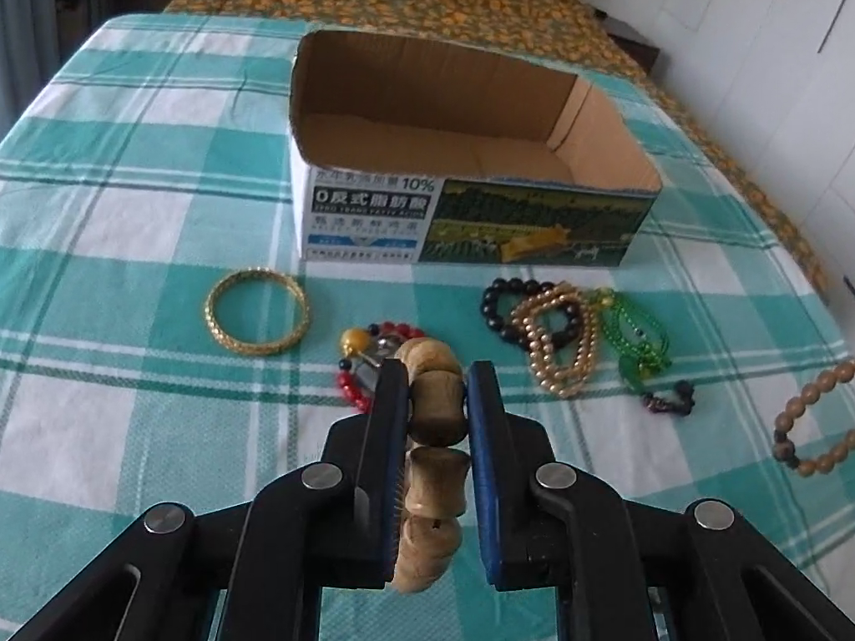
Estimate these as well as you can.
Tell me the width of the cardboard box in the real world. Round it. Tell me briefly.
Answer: The width of the cardboard box is 32 cm.
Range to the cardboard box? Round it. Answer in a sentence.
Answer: By my estimate, the cardboard box is 49 cm from the camera.
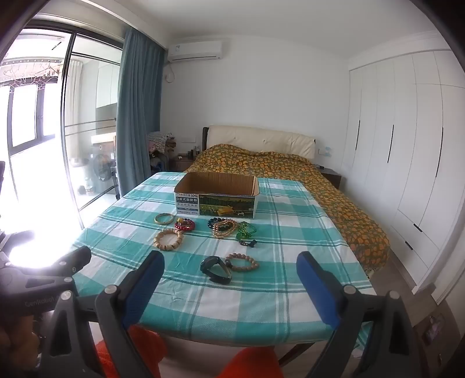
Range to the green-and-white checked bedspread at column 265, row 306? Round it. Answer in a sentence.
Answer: By my estimate, the green-and-white checked bedspread is 30 cm from the camera.
